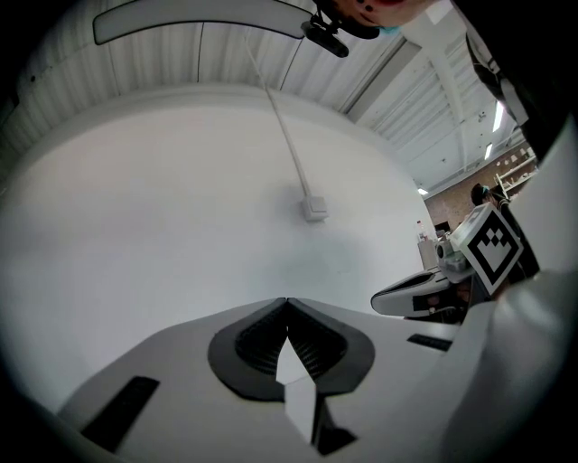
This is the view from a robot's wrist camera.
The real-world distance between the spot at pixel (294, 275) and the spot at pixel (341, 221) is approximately 33 cm.
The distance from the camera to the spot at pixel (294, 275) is 43 cm.
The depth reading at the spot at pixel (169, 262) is 30 cm.
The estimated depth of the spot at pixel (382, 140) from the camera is 147 cm.
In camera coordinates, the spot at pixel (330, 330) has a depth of 6 cm.
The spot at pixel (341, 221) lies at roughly 58 cm from the camera.
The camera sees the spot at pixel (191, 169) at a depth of 41 cm.
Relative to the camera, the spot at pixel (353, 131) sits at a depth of 108 cm.
